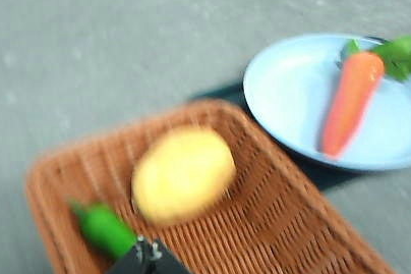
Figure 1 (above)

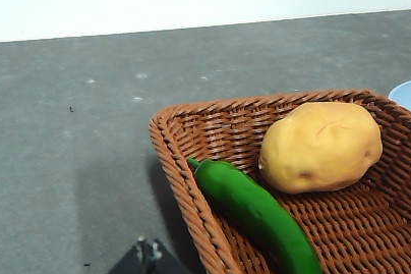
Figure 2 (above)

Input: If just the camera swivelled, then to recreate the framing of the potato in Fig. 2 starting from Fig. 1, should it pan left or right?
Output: left
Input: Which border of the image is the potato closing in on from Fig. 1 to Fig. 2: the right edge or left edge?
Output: right edge
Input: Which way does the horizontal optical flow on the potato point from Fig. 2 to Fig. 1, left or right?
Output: left
